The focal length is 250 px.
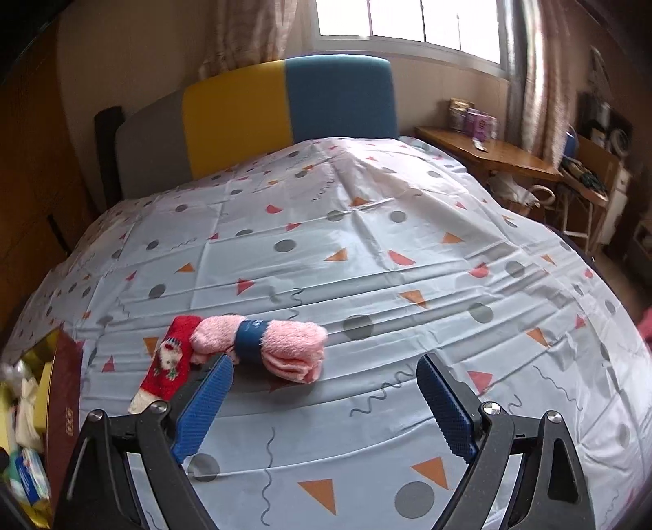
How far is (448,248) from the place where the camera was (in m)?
0.314

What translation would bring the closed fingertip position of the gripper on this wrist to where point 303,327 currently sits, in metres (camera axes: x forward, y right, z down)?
(0.079, -0.019, 0.000)

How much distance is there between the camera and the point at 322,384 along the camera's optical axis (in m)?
0.203

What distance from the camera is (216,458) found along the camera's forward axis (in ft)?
0.506

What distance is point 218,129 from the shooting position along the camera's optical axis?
0.675 metres

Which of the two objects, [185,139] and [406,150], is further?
[185,139]

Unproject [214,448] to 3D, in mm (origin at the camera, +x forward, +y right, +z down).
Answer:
(160, -91, 136)

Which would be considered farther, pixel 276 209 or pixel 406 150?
pixel 406 150

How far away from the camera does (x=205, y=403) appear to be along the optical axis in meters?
0.081

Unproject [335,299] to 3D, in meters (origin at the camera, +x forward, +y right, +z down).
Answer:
(0.270, 0.012, 0.016)

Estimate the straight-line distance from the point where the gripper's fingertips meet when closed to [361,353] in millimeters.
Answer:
101

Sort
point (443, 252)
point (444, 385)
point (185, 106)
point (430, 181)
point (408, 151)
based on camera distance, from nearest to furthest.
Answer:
point (444, 385), point (443, 252), point (430, 181), point (408, 151), point (185, 106)

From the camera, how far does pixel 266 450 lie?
0.532 ft

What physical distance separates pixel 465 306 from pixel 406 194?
0.720 feet

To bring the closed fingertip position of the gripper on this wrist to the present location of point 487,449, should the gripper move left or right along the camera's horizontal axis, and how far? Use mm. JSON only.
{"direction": "right", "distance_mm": 45}

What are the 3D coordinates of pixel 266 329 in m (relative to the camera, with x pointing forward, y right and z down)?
(0.204, -0.049, 0.038)

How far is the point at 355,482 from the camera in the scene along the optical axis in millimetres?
140

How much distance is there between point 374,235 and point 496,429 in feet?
1.020

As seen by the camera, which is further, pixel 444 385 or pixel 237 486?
pixel 237 486

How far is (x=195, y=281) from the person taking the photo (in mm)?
309

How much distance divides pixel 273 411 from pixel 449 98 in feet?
4.562

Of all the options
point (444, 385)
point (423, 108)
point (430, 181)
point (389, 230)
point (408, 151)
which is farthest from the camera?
point (423, 108)

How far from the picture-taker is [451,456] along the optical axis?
0.143 meters

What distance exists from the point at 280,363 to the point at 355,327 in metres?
0.085

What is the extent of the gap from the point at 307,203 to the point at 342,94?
21.27 inches

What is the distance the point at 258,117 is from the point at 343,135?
290 millimetres

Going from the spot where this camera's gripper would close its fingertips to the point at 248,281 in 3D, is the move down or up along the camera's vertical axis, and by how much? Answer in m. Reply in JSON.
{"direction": "up", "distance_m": 0.040}
